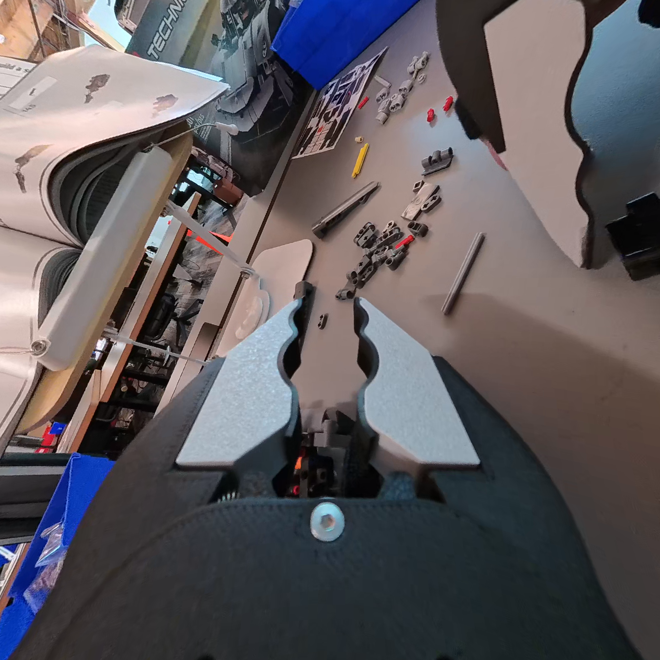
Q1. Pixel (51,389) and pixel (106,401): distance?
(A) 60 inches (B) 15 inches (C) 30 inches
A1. (A) 60 inches

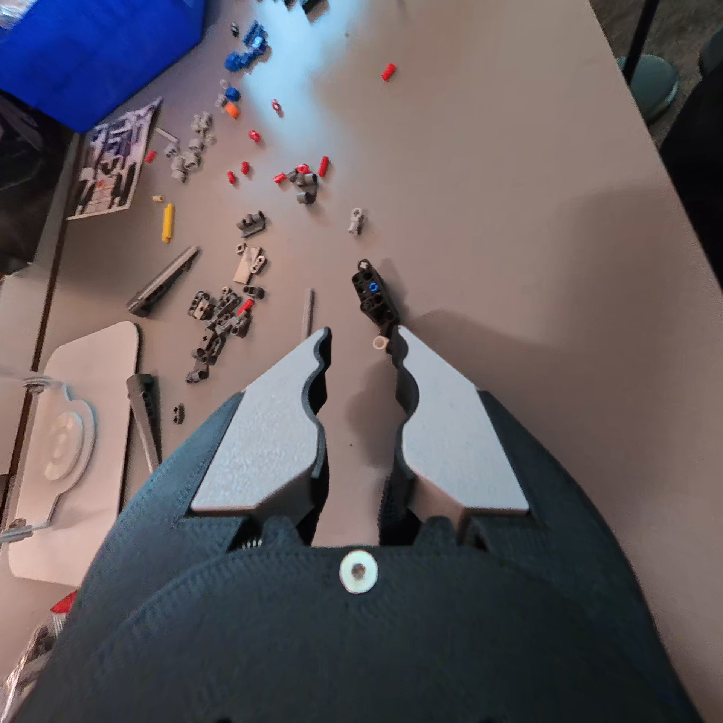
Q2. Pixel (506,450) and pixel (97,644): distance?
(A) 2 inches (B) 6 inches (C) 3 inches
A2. (C) 3 inches

